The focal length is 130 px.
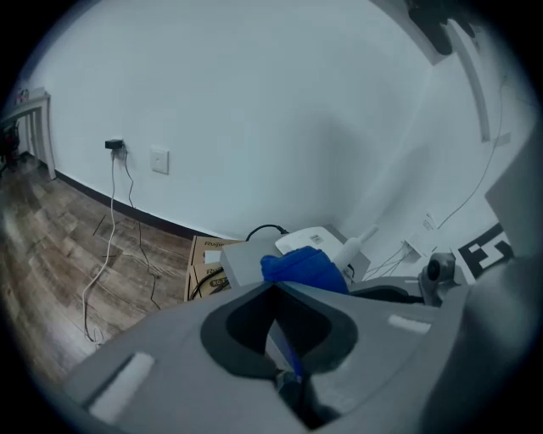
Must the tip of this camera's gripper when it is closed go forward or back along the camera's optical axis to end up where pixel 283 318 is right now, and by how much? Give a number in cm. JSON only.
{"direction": "back", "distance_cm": 2.4}

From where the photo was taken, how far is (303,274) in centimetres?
9.5

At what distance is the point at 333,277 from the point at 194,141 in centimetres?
49.8

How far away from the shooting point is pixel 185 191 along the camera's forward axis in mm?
440

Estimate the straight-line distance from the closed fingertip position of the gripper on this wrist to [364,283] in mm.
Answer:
98

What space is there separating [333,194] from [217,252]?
0.466 m

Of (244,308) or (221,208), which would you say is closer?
(244,308)

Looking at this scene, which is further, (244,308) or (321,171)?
(321,171)

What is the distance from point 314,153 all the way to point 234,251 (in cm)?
38.7

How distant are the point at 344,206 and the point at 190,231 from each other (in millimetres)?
719

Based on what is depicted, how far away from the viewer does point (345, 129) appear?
1.120ft

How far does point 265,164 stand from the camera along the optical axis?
411mm

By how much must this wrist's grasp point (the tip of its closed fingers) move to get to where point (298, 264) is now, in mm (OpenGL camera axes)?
(13, 15, 9)

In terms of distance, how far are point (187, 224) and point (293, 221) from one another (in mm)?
488

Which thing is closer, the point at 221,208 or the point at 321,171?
the point at 321,171

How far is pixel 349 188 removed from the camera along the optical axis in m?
0.468

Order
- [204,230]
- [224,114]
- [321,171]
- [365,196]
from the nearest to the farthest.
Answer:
1. [224,114]
2. [321,171]
3. [365,196]
4. [204,230]

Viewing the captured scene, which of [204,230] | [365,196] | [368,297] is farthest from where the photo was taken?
[204,230]

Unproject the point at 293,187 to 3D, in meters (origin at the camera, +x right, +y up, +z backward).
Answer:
(0.074, 0.111, -0.463)

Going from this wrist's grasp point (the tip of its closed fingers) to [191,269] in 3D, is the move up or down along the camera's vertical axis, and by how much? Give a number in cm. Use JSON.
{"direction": "down", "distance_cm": 4.2}

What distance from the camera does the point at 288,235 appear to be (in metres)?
0.281

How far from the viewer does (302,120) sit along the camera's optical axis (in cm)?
33.2

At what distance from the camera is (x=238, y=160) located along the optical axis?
0.397 metres

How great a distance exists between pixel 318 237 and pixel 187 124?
51.9 centimetres

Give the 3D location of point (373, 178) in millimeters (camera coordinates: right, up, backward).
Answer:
(417, 164, -440)

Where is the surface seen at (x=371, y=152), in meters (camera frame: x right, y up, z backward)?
(0.367, 0.247, -0.380)

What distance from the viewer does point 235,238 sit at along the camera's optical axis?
0.595 metres
